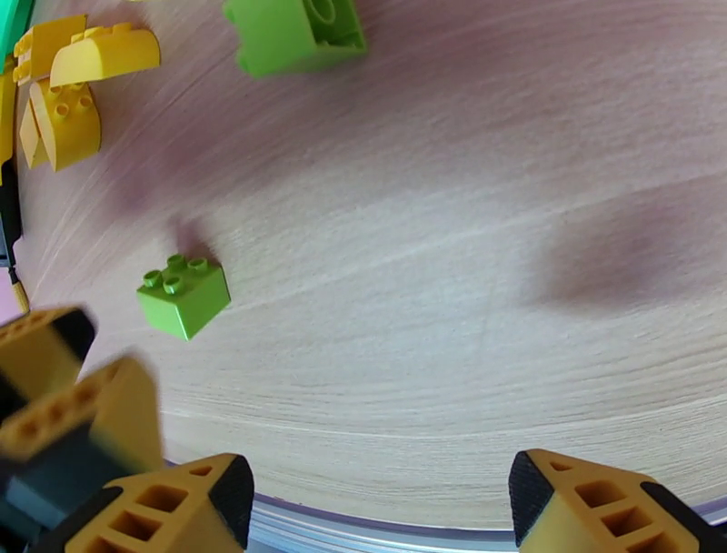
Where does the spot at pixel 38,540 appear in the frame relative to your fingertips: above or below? The spot at pixel 38,540 appears below the fingertips in the frame.
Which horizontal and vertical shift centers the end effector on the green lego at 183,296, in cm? In the plane normal to the approach direction, the tool must move to align with the green lego at 183,296 by 8.0 cm left and 1.8 cm up.
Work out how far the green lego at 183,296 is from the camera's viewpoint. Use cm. In camera coordinates, the green lego at 183,296 has a depth of 13.9 cm.
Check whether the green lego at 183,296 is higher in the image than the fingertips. Yes.
